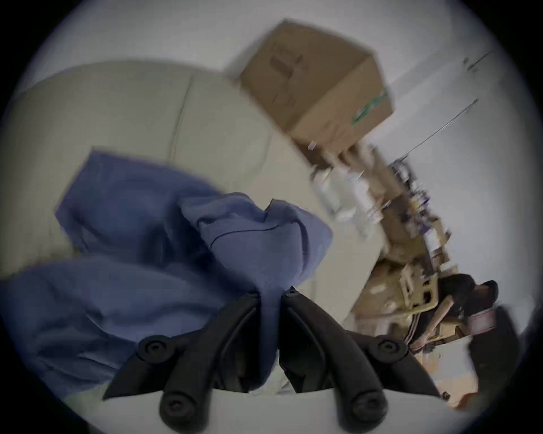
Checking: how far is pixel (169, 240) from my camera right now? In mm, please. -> Depth: 170 mm.
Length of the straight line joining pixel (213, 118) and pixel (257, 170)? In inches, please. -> Around 7.1 in, point to point.
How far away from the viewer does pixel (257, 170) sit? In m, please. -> The camera is 0.318 m from pixel (257, 170).
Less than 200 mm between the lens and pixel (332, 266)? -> Nope.
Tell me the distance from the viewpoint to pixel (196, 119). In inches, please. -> It's roughly 11.2 in from the lens.
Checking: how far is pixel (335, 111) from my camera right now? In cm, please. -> Maybe 53.1 cm.
